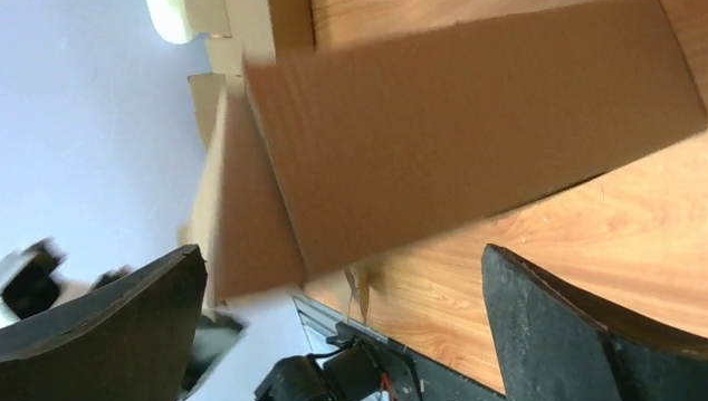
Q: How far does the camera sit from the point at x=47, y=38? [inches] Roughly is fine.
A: Estimated at 28 inches.
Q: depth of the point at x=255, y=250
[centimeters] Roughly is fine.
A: About 13 centimeters.
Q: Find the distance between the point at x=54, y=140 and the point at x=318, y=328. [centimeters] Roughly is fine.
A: It comes to 52 centimeters.
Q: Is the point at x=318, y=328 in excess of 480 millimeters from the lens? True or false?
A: True.
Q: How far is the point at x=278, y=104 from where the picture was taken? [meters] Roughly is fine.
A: Close to 0.13 meters.
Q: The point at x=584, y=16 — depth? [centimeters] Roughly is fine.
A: Estimated at 18 centimeters.
